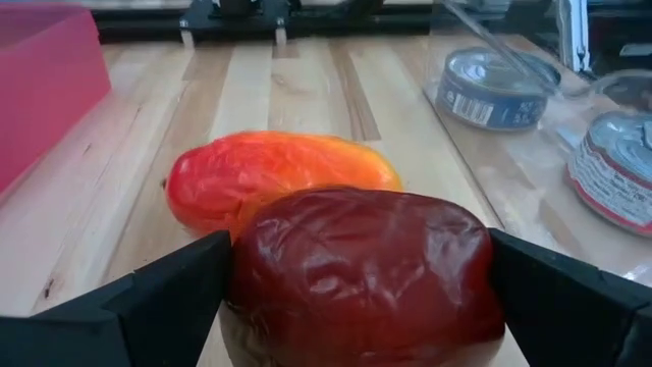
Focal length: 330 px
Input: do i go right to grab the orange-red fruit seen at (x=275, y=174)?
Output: No.
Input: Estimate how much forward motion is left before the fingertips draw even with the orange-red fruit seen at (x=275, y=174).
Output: 4.3 cm.
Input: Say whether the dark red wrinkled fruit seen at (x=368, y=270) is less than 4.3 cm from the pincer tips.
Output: Yes.
